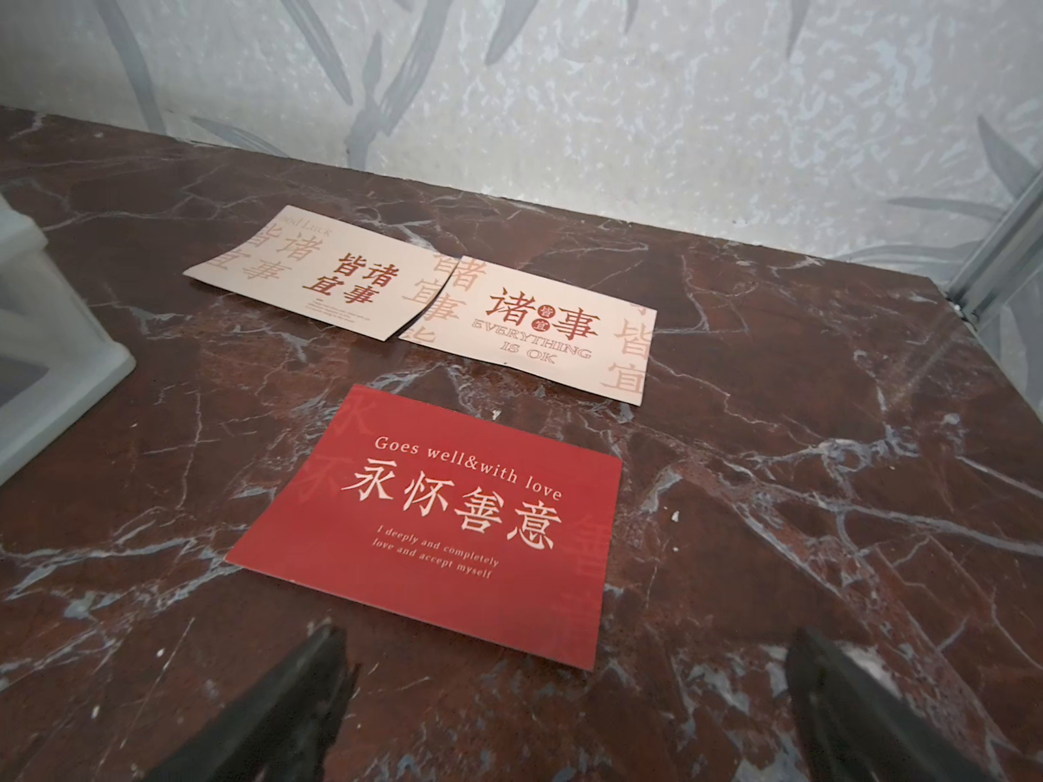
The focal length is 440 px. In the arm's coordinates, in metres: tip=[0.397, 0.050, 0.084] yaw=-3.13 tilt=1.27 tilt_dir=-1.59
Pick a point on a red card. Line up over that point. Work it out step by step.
Red card: at (440, 517)
Spot straight below the gripper: (541, 730)
Gap right in the picture ≈ -0.047 m
Gap up in the picture ≈ 0.072 m
Picture right, in the arm's axes = (cos(yaw), sin(yaw)) = (cos(-3.13), sin(-3.13)) = (-1.000, -0.012)
Picture up, in the arm's axes = (-sin(yaw), cos(yaw)) = (0.012, -1.000)
Move = gap right * picture right + gap up * picture up = -0.047 * (-1.000, -0.012) + 0.072 * (0.012, -1.000) = (0.048, -0.071) m
Target = tip + move = (0.397, 0.050) + (0.048, -0.071) = (0.445, -0.021) m
Length of the move = sqrt(0.048^2 + (-0.071)^2) = 0.086 m
Lined up already (within 0.02 m)? 0.086 >= 0.02, so no
